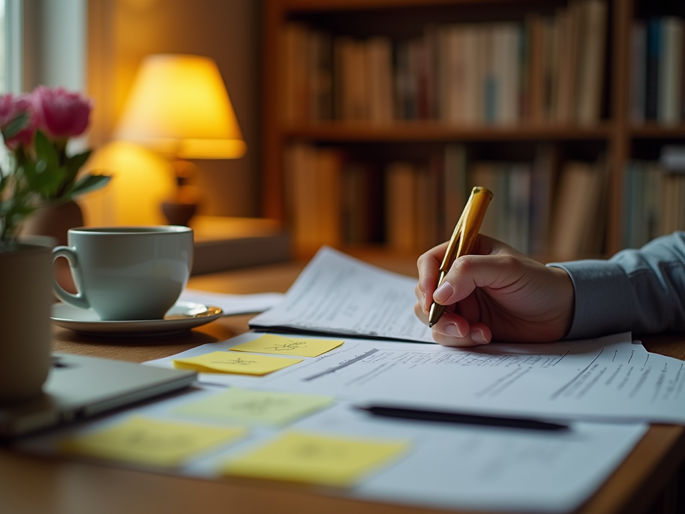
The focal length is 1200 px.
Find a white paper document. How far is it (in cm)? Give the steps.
Position in the image: (348, 302)
Opposite edges: (251, 319), (412, 306)
Size in the image = sqrt((412 - 251)**2 + (319 - 306)**2) = 162 px
Actual size ~ 15.1 cm
Distance from the camera = focal length * actual size / size in the image = 1200 * 15.1 / 162 = 111.9 cm
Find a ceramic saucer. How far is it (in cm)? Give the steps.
Position in the image: (135, 327)
Opposite edges: (53, 322), (221, 314)
Size in the image = sqrt((221 - 53)**2 + (322 - 314)**2) = 168 px
Actual size ~ 13.7 cm
Distance from the camera = focal length * actual size / size in the image = 1200 * 13.7 / 168 = 97.9 cm
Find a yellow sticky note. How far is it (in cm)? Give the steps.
Position in the image: (315, 459)
Opposite edges: (222, 466), (405, 450)
Size in the image = sqrt((405 - 222)**2 + (466 - 450)**2) = 184 px
Actual size ~ 10.1 cm
Distance from the camera = focal length * actual size / size in the image = 1200 * 10.1 / 184 = 65.9 cm
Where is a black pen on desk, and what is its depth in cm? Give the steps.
Position in the image: (463, 417)
Opposite edges: (356, 407), (568, 427)
Size in the image = sqrt((568 - 356)**2 + (427 - 407)**2) = 213 px
Actual size ~ 12.8 cm
Distance from the camera = focal length * actual size / size in the image = 1200 * 12.8 / 213 = 72.1 cm
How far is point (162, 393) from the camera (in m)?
0.768
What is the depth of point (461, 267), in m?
0.936
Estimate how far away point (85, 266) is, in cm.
95.4
